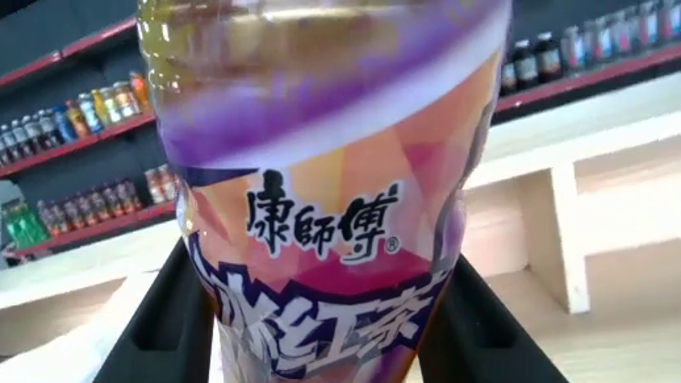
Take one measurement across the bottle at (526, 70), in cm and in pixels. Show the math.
Real size: about 17.5 cm
Edge pixels: (520, 41), (530, 88)
Size in pixels = sqrt((530 - 520)^2 + (88 - 41)^2) = 48 px
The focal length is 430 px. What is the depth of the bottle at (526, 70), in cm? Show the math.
Distance = focal length * real size / size in pixels = 430 * 17.5 / 48 = 156.8 cm
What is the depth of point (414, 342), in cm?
9.1
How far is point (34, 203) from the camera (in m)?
2.113
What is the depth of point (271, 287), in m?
0.076
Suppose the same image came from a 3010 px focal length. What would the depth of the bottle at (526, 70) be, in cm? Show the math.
Distance = focal length * real size / size in pixels = 3010 * 17.5 / 48 = 1097.4 cm
